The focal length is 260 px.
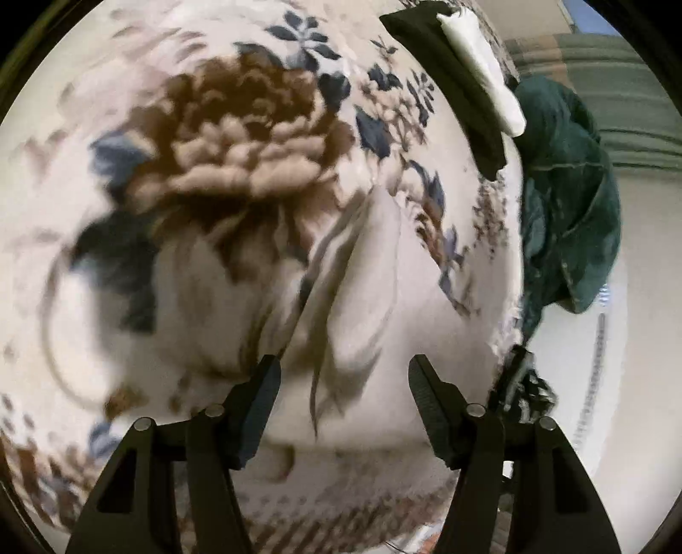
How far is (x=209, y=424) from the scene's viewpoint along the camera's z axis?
64mm

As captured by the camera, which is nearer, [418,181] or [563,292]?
[418,181]

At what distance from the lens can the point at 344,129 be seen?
171mm

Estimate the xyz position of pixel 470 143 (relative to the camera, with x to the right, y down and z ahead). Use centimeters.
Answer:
(20.2, -22.6, 33.1)

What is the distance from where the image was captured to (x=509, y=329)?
522 mm

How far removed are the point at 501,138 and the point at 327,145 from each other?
1.037 feet

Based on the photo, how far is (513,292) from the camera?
0.50 m

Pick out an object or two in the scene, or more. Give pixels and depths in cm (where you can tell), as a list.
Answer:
- dark green garment (566, 220)
- floral blanket (213, 141): 11.2 cm
- small cream-white garment (362, 298)

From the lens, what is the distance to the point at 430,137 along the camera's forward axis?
0.26 m

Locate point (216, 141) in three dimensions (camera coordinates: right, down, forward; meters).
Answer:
(-0.068, -0.079, 0.113)

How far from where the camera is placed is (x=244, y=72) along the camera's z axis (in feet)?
0.37

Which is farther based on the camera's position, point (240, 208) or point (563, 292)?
point (563, 292)

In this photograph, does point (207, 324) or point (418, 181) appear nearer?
point (207, 324)

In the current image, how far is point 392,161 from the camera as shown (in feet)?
0.69

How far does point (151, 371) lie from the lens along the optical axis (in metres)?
0.10

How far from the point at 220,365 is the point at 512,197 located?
60.7 cm

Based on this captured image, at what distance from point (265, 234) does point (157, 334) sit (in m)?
0.08

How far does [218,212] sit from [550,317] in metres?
1.04
